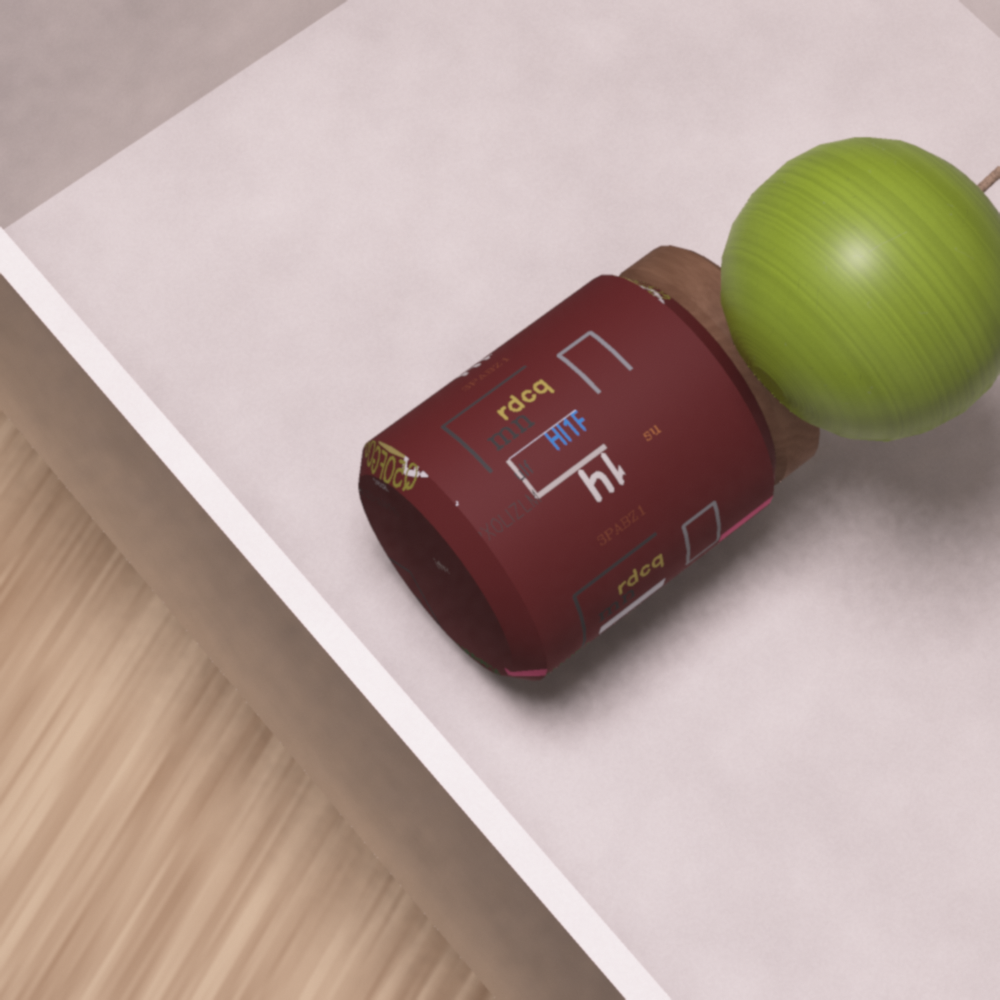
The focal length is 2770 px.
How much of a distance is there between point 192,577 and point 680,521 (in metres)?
0.12

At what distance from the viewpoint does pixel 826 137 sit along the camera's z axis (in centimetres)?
78.9

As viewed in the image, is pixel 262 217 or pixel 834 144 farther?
pixel 262 217

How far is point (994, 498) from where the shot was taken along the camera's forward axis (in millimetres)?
738

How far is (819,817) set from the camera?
699 mm

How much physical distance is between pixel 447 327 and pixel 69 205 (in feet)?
0.38

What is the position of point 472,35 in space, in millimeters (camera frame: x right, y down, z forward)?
(-8, -135, 805)

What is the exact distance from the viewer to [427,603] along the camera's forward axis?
0.71 metres

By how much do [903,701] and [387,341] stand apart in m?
0.17

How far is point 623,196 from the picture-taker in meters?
0.78

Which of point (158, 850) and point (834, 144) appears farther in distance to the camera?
point (158, 850)

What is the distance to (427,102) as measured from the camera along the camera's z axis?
2.610ft

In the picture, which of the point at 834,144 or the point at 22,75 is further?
the point at 22,75

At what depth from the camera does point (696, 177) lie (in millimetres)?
783

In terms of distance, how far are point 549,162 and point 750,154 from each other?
0.188ft

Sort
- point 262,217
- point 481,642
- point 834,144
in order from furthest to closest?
point 262,217
point 481,642
point 834,144

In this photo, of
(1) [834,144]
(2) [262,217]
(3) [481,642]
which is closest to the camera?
(1) [834,144]

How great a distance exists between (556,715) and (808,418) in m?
0.11

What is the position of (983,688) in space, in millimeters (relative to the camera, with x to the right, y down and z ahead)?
(125, 49, 714)

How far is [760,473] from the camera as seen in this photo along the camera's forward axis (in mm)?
687

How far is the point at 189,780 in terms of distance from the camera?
709 millimetres

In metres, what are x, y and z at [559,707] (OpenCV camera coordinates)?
(0.015, 0.054, 0.713)

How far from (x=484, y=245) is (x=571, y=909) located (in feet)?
0.85
